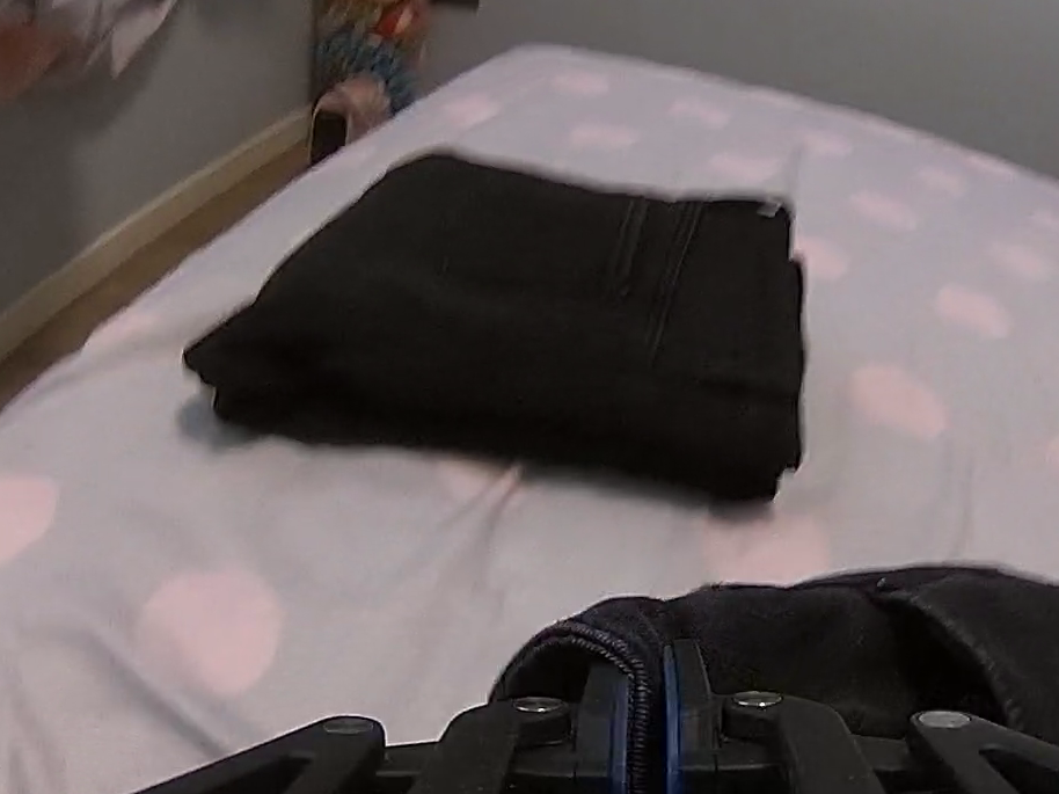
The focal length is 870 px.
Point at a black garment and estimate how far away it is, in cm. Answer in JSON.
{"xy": [474, 307], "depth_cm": 41.9}
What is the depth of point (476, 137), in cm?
75.9
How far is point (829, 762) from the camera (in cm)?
8.8
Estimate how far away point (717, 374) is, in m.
0.42
